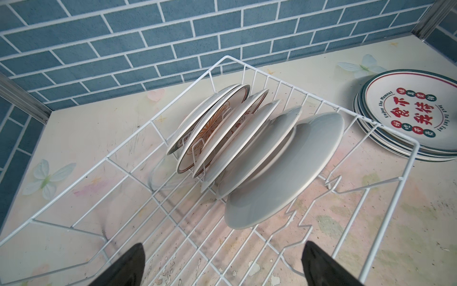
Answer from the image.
<question>The white-backed plate seen at [243, 134] stays put; if you carried the dish rack seen at [64, 274] there, would you move it right or left across the image?</question>
<answer>Right.</answer>
<question>On screen, relative to the white-backed plate seen at [243, 134], is the dish rack seen at [64, 274] up or down?</question>
<answer>Down.</answer>
<question>Would you say the white-backed plate seen at [243, 134] is farther from the viewer than the dish rack seen at [64, 274], or closer to the viewer?</question>
<answer>Closer.</answer>
